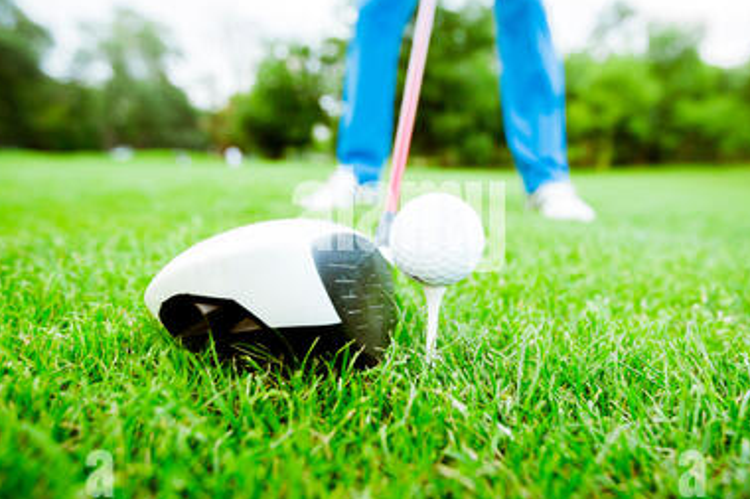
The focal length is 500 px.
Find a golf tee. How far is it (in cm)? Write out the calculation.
Pixel: (433, 318)
Endpoints: (429, 361), (435, 286)
Size in the image = sqrt((435 - 429)^2 + (361 - 286)^2) = 75 px
True size: about 3.6 cm
Depth = focal length * true size / size in the image = 500 * 3.6 / 75 = 24.0 cm
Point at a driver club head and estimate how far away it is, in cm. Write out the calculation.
Pixel: (279, 292)
Endpoints: (147, 288), (391, 292)
Size in the image = sqrt((391 - 147)^2 + (292 - 288)^2) = 244 px
True size: about 10.9 cm
Depth = focal length * true size / size in the image = 500 * 10.9 / 244 = 22.3 cm
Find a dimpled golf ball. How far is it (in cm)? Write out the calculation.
Pixel: (437, 239)
Endpoints: (391, 231), (484, 247)
Size in the image = sqrt((484 - 391)^2 + (247 - 231)^2) = 94 px
True size: about 4.1 cm
Depth = focal length * true size / size in the image = 500 * 4.1 / 94 = 21.8 cm
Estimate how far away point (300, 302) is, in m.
0.220
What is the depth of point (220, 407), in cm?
20.3
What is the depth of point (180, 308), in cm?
23.3
